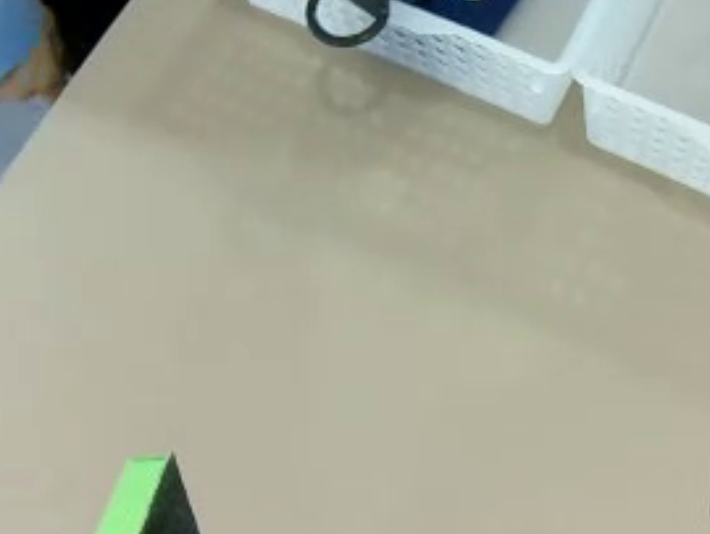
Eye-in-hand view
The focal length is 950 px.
Estimate depth: the spot at (x=540, y=17). Answer in centimetres. Round it. Just the number.
51
Depth to the spot at (x=532, y=524), please. Answer in centimetres. Round it. Just the number.
42
In three-dimensional space, how far apart are the spot at (x=653, y=437) and the spot at (x=540, y=17) (centimetres)? Round it. Just the number.
24
How far off is the spot at (x=687, y=24) from whoever took this picture (centimetres)? Round it. Just the number.
50
